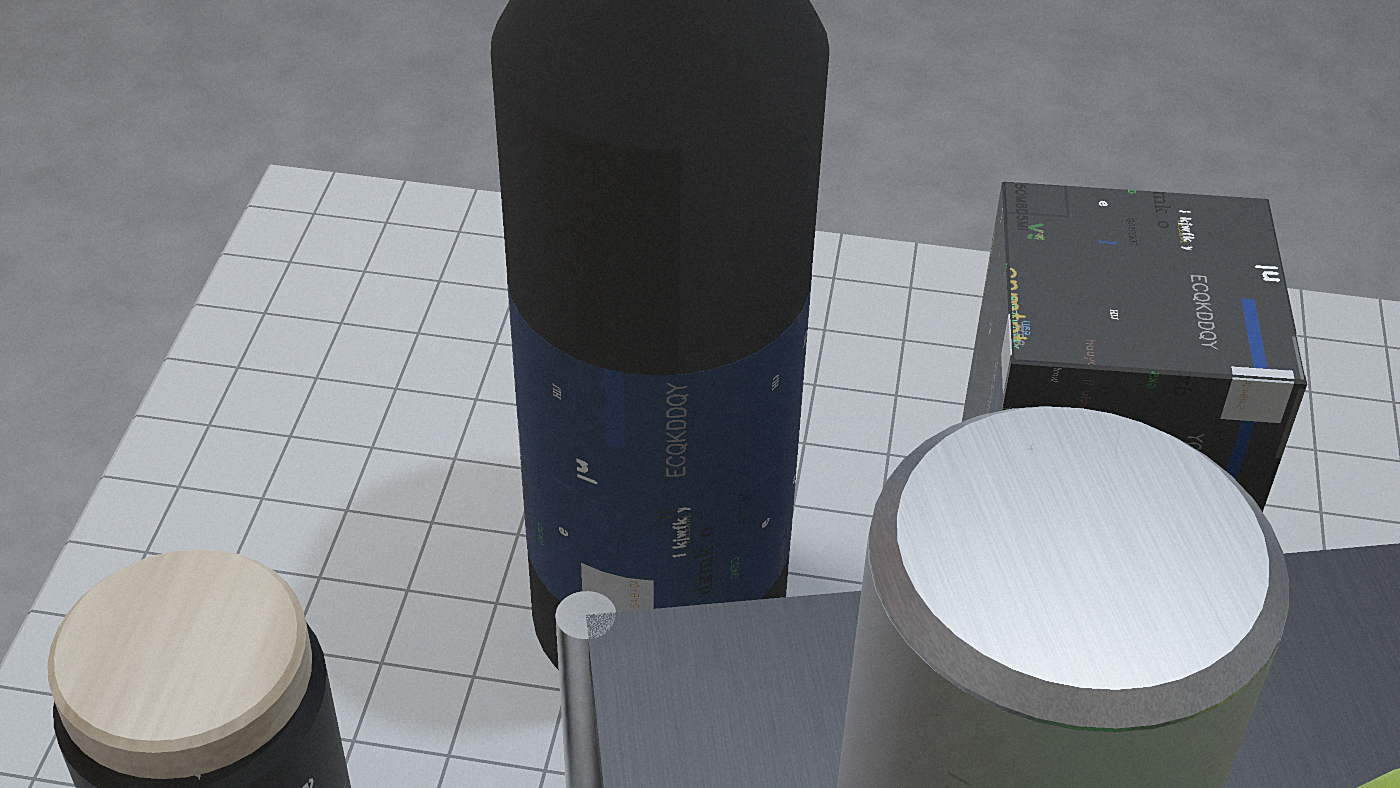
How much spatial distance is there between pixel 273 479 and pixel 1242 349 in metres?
0.376

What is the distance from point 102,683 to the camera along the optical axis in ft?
1.472

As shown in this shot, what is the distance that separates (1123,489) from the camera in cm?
30.0

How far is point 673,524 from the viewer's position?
1.811ft

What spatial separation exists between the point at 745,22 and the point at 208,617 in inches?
7.78

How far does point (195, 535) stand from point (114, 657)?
0.217 m

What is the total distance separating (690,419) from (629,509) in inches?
1.64

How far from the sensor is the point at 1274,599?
28.6 cm

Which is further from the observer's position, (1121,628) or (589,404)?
(589,404)

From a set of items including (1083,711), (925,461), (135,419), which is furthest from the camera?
(135,419)

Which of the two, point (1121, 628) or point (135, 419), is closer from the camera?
point (1121, 628)

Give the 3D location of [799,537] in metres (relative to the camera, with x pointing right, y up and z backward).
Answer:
(0.036, -0.052, -0.671)

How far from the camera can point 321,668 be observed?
476 mm

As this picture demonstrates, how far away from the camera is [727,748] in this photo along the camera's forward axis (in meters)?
0.409

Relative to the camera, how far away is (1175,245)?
0.474 meters

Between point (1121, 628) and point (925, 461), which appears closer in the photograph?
point (1121, 628)

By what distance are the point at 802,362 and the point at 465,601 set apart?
0.170m

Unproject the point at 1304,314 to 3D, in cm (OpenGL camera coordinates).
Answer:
(24.7, 3.2, -76.1)

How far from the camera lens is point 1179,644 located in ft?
0.912

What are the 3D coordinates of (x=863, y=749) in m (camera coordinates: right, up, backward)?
(0.028, -0.060, -0.316)

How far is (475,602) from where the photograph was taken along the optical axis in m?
0.648

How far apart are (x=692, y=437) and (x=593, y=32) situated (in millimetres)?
129

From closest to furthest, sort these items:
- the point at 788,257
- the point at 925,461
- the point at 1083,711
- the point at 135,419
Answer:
the point at 1083,711 < the point at 925,461 < the point at 788,257 < the point at 135,419
